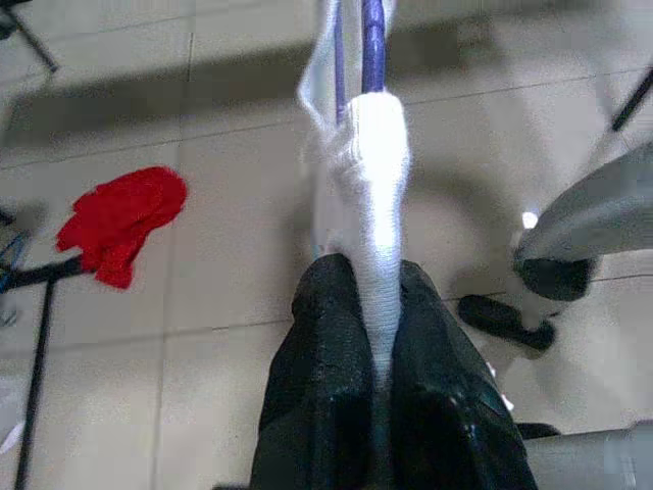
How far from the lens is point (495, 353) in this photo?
831mm

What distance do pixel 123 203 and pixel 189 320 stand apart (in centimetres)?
34.7

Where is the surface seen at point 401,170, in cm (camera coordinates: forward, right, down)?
(6.9, 1.2, -1.3)

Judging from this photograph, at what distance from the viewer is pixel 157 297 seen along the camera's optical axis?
3.056ft

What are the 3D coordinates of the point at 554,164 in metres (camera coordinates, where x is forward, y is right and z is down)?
(0.990, 0.547, -0.199)

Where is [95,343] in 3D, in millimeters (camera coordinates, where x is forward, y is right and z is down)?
(908, -514, 212)

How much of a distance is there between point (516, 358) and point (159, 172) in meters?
0.944

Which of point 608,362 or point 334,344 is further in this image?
point 608,362

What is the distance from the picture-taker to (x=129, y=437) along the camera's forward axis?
82.6 centimetres

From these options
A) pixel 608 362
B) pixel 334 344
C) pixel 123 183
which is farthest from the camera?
pixel 123 183

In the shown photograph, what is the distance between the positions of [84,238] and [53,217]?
163 mm

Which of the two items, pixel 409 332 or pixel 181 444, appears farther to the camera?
pixel 181 444

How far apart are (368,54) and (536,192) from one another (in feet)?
3.326

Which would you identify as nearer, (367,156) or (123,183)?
(367,156)

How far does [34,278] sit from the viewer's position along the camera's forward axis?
99.3cm

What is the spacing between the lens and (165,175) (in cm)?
105.5

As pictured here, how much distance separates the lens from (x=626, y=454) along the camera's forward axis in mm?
334

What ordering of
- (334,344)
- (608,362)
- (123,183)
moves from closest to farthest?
1. (334,344)
2. (608,362)
3. (123,183)

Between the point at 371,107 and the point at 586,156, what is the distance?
112.4 cm

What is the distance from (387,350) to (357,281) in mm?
12

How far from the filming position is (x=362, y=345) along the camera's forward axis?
0.211 feet

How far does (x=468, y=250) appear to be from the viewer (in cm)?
92.0

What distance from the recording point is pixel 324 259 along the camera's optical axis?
7.9 cm
